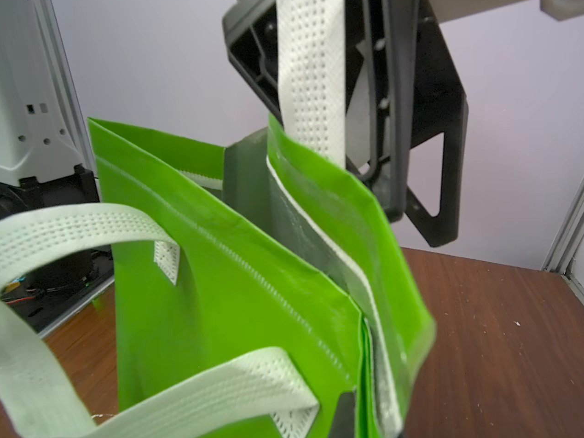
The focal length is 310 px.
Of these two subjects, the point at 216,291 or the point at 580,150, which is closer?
the point at 216,291

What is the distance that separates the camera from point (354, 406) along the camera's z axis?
2.79 inches

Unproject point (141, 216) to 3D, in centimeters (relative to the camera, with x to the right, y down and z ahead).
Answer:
(-6.9, 0.0, 16.2)

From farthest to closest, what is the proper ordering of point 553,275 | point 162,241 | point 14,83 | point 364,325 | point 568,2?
point 553,275
point 14,83
point 162,241
point 568,2
point 364,325

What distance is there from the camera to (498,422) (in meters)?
0.282

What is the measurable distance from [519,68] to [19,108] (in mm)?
640

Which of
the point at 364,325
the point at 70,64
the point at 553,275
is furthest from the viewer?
the point at 70,64

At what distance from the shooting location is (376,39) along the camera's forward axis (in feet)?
0.310

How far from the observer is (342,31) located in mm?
95

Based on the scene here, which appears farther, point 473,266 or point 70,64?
point 70,64

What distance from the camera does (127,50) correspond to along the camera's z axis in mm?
664

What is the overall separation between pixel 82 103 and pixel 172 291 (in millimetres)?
728

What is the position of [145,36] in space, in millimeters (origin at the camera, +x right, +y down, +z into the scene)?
(-259, -310, 639)

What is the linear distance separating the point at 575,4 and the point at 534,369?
398 mm

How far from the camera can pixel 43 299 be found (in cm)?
45.1

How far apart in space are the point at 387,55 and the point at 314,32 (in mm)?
24

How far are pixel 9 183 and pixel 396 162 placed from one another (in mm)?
413

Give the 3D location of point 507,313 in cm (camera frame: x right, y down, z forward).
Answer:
(33.9, 13.9, 42.8)

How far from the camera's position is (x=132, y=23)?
0.639 meters

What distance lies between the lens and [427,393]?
1.043ft

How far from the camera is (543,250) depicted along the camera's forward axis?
52.7 centimetres

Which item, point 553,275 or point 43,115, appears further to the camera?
point 553,275

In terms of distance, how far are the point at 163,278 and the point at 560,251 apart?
0.676m
